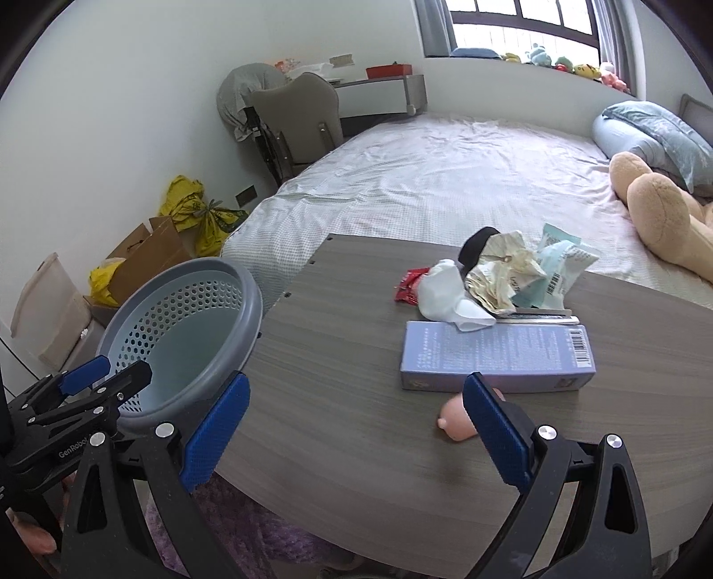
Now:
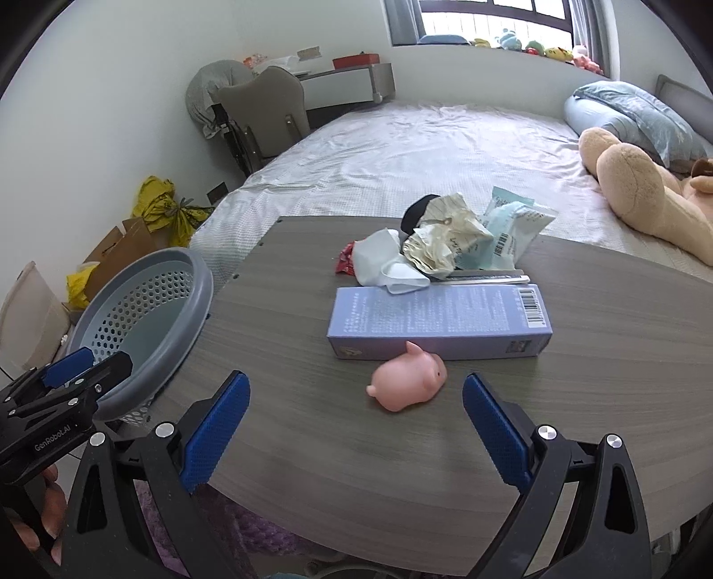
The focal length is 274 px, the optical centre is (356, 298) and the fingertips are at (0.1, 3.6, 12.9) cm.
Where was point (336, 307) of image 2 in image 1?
[407, 341]
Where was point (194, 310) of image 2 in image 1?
[245, 328]
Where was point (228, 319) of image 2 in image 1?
[284, 341]
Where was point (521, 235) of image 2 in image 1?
[569, 274]
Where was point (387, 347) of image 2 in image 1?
[454, 382]
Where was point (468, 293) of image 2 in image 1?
[527, 333]
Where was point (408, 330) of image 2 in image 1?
[477, 368]
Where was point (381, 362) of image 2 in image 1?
[446, 394]
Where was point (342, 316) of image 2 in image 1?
[415, 350]
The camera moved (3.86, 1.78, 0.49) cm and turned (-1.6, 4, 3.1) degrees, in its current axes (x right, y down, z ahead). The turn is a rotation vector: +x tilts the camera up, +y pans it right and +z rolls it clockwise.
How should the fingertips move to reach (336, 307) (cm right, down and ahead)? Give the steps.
Same point in image 1: (407, 341)
Lens distortion: small
Without the rotation = (407, 341) rotated by (1.6, -4, -3.1) degrees = (389, 331)
Parallax in x = 389 - 336 = 53 px
Pixels from centre = 389 - 356 = 33 px
Depth = (focal length · move right - pixels from centre · move ahead) / parallax = (274 · 3.86 - 33 · 0.49) / 53 = (1057.64 - 16.17) / 53 = 1041.47 / 53 = 19.7 cm
Right of the camera = (x - centre x) · depth / focal length = (336 - 356) · 19.7 / 274 = -1.4 cm
Down from the camera = (y - centre y) · depth / focal length = (307 - 298) · 19.7 / 274 = 0.6 cm
Offset = (right, down, depth) - fingertips = (-1.4, 0.6, 19.7) - (0.1, 3.6, 12.9) = (-1.5, -3.0, 6.8) cm
Between the fingers? no
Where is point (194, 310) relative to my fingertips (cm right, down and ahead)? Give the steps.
Same point in image 1: (245, 328)
Lens distortion: too large to triangulate
Depth by eye ≈ 24.0 cm
Right of the camera ≈ -16.3 cm
Down from the camera ≈ 1.3 cm
Offset = (right, down, depth) - fingertips = (-16.3, 1.3, 24.0) - (0.1, 3.6, 12.9) = (-16.4, -2.3, 11.1) cm
Between the fingers? no
